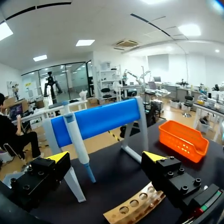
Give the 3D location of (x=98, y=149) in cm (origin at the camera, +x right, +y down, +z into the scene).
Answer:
(-22.7, 62.6, 158.1)

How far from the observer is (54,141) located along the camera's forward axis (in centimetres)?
18.6

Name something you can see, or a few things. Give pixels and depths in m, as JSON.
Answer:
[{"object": "blue stand", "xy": [96, 119], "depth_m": 0.248}]

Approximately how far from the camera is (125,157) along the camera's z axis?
418mm

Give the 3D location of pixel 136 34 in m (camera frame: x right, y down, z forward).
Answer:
(0.883, -2.592, 2.498)

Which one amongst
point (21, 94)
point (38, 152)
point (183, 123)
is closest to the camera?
point (38, 152)

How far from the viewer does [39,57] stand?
2.977 m

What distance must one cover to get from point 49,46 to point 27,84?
2974 millimetres

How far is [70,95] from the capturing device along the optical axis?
5369 millimetres

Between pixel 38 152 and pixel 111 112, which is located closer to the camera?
pixel 111 112

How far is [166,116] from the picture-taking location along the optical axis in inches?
101.30

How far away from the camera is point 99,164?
0.387 meters

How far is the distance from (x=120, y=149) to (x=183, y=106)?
3298 mm

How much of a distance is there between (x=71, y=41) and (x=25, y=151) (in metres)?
3.540

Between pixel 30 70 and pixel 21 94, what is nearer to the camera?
pixel 21 94

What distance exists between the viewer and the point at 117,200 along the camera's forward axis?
0.222 m

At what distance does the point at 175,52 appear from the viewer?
350.9 centimetres

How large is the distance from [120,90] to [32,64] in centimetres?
477.6
